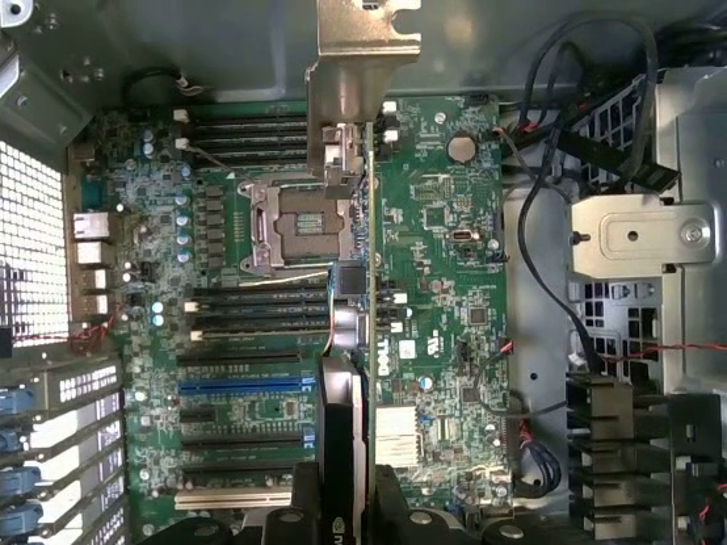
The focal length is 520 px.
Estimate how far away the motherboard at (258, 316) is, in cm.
37.7
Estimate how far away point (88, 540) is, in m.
0.314
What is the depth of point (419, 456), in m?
0.380
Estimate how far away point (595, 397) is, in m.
0.308
